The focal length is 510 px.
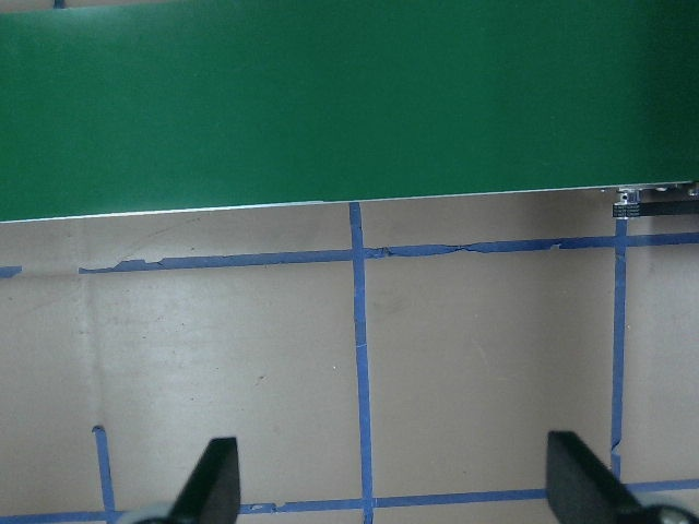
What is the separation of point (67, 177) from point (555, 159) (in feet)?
1.19

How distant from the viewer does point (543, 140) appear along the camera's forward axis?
0.38 meters

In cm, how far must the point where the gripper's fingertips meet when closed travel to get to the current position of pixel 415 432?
34.4

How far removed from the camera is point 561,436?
13.8 centimetres

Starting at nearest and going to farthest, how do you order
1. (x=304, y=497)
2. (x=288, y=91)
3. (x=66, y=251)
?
(x=288, y=91) → (x=66, y=251) → (x=304, y=497)

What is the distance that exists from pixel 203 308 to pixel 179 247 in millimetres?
60

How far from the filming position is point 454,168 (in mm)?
377

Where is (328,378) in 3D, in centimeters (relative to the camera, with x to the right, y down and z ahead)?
(-2.2, 10.9, 47.6)

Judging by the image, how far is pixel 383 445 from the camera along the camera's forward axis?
48.5 centimetres

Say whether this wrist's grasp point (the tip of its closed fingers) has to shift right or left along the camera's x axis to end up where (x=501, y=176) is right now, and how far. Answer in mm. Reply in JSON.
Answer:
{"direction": "right", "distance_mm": 100}

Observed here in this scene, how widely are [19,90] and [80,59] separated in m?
0.05

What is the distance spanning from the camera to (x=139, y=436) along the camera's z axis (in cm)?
48.1

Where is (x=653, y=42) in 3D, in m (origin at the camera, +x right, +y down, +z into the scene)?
(0.221, -0.161, 0.370)

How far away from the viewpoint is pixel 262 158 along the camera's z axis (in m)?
0.38

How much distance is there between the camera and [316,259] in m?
0.46

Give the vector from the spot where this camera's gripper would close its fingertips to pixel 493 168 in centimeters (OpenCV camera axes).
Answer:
(9.3, -12.7, 21.7)

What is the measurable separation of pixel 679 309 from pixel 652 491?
0.18 metres

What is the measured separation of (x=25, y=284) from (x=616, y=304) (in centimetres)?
54.1

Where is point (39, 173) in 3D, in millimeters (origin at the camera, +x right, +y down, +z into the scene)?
(-232, -66, 376)

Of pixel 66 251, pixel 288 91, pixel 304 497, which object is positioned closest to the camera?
pixel 288 91

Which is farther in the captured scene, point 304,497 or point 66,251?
point 304,497

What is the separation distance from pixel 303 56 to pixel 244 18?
0.163 ft

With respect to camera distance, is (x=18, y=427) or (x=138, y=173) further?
(x=18, y=427)

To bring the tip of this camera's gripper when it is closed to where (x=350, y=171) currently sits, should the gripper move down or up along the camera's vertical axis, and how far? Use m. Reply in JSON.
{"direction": "up", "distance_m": 0.125}

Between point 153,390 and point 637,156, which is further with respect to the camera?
point 153,390

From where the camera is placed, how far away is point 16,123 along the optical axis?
372mm

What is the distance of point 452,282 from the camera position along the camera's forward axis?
0.47 m
